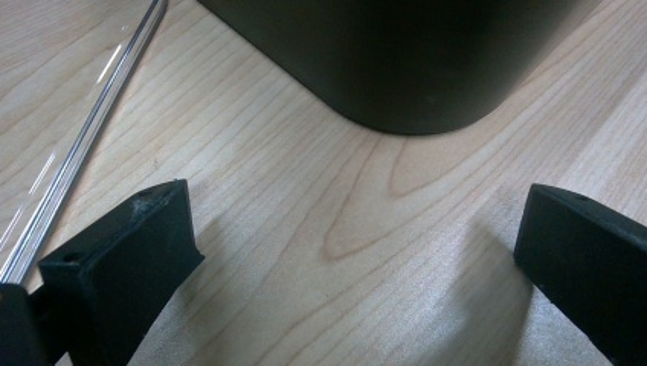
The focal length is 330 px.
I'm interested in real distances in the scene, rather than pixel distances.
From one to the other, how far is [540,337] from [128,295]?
98 mm

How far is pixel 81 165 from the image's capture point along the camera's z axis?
0.106 m

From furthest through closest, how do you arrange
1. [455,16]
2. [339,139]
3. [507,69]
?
[339,139]
[507,69]
[455,16]

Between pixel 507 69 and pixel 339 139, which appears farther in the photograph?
pixel 339 139

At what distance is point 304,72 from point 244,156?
3.5 centimetres

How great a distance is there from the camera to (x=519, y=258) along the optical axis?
92 millimetres

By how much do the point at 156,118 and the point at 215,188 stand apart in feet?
0.118

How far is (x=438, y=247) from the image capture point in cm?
9.6

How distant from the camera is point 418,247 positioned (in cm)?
9.6

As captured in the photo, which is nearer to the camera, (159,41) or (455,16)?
(455,16)

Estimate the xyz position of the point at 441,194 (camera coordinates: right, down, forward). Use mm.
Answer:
(37, 3, 103)

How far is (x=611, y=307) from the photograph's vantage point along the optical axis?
61mm

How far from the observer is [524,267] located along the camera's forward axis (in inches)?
3.56

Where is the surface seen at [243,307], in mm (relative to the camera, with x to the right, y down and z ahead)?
(-22, 33, 89)

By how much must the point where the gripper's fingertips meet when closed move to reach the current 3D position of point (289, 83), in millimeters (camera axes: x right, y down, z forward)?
(-22, -44, 8)

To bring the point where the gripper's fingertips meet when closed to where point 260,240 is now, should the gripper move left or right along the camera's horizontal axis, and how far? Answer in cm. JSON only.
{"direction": "left", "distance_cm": 2.8}

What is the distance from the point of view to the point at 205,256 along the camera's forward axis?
94 millimetres

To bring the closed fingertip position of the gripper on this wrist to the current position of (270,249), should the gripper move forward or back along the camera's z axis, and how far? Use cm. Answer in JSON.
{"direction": "back", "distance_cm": 1.8}

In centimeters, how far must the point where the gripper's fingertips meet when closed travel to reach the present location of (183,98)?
7.1

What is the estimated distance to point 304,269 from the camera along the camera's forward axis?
0.306 feet

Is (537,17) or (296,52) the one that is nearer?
(537,17)

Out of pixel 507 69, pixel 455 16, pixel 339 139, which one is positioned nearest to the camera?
pixel 455 16

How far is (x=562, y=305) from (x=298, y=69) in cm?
9.9

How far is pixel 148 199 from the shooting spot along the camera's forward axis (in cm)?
7.2

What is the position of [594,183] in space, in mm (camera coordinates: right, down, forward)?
(87, 0, 105)

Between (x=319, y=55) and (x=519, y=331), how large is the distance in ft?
0.311

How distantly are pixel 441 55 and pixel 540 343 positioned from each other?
3.08 inches
